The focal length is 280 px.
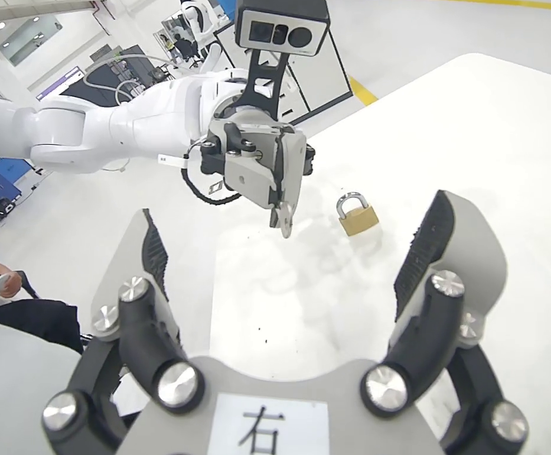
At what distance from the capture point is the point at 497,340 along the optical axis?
23.2 centimetres

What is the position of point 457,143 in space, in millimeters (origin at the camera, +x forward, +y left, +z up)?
(382, -258, 119)

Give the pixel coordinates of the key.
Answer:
[283, 222]

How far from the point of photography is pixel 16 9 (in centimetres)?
375.5

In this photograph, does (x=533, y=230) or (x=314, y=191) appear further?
(x=314, y=191)

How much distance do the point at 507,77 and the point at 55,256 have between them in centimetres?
380.9

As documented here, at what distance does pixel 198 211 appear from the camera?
2209 millimetres

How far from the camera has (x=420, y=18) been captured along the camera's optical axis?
2703 mm

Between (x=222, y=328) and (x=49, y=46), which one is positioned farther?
(x=49, y=46)

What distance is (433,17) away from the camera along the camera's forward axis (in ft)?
8.427

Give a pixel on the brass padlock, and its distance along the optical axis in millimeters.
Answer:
[358, 216], 357 millimeters

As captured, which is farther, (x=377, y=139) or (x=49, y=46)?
(x=49, y=46)

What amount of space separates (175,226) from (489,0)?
3.440m

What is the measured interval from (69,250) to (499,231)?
3.516m

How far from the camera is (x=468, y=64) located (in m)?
0.478

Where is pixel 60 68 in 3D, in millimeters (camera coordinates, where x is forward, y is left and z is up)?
(4948, 4254, 3106)

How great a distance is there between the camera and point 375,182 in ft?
1.370

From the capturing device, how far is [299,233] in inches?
17.11

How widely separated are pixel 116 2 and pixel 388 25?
5.259 meters
